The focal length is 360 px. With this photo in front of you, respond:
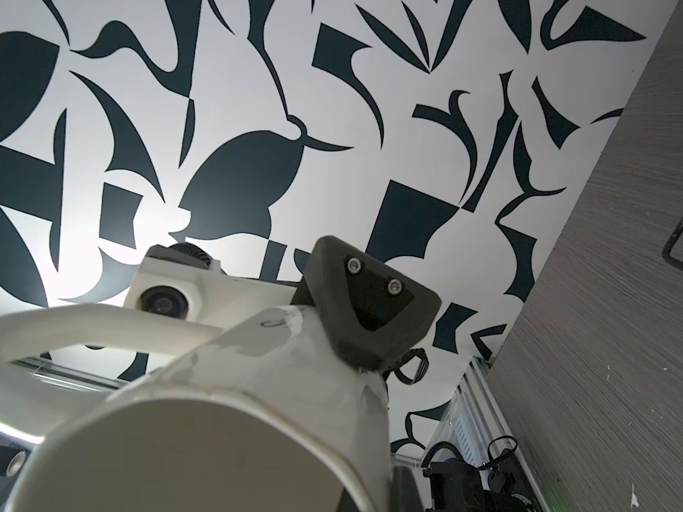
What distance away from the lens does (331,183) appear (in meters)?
0.613

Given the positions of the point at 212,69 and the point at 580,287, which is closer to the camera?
the point at 580,287

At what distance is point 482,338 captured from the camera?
2.234ft

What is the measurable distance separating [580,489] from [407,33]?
605mm

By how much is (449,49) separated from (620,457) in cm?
54.2

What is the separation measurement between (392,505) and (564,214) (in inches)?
26.01

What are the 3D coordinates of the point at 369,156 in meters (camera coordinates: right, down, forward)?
(0.049, -0.148, 0.597)

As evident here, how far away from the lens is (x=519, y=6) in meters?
0.520

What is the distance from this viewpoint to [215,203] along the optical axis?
2.086 feet

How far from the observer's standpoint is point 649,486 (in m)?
0.304

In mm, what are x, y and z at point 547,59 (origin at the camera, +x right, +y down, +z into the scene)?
(316, -278, 535)

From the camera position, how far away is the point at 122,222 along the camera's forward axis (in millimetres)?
654

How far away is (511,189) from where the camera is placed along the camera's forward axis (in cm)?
59.5

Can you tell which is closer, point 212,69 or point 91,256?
point 212,69

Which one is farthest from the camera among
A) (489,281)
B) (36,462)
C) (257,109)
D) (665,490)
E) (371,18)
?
(489,281)

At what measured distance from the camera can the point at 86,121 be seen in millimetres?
612

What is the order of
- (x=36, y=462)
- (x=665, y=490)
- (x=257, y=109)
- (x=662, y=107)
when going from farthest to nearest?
1. (x=257, y=109)
2. (x=662, y=107)
3. (x=665, y=490)
4. (x=36, y=462)

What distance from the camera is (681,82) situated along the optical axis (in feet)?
1.326

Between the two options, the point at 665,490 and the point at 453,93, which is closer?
the point at 665,490

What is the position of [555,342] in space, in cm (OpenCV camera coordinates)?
(31.1, 11.7, 48.8)

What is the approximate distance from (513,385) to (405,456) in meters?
0.348

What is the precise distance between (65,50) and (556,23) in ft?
2.336

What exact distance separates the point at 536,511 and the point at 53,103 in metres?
0.867
